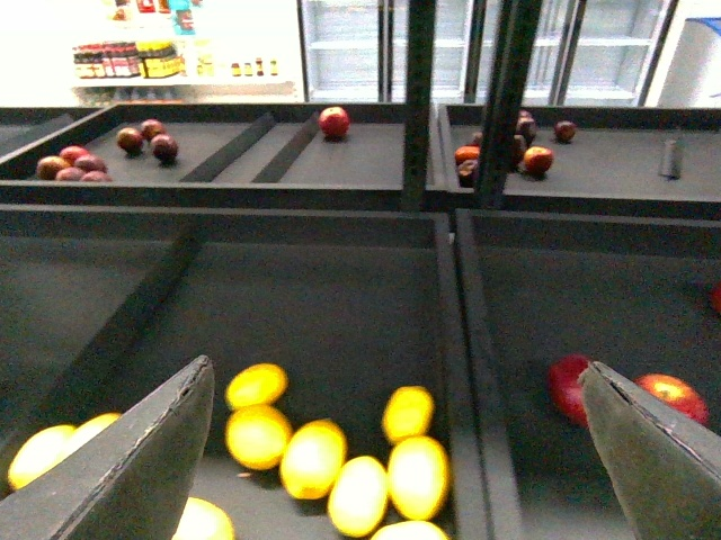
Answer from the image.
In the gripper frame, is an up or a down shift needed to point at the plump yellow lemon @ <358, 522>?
Down.
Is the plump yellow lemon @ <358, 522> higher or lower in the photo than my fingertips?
Lower.
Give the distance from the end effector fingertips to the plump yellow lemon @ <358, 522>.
40.1 cm.
